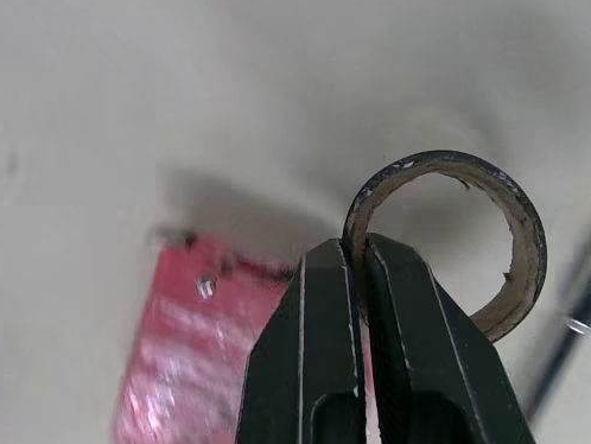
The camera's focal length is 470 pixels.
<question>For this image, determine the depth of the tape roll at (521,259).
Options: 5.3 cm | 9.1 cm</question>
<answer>9.1 cm</answer>
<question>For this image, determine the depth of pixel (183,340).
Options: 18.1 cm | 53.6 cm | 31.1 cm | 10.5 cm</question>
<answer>10.5 cm</answer>
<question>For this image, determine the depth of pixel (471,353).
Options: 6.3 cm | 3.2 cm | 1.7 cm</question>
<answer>6.3 cm</answer>
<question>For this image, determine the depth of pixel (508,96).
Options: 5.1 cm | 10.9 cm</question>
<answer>10.9 cm</answer>
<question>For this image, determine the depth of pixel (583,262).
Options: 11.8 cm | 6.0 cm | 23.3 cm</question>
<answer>11.8 cm</answer>
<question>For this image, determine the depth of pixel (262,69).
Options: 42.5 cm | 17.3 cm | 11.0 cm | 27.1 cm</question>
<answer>11.0 cm</answer>
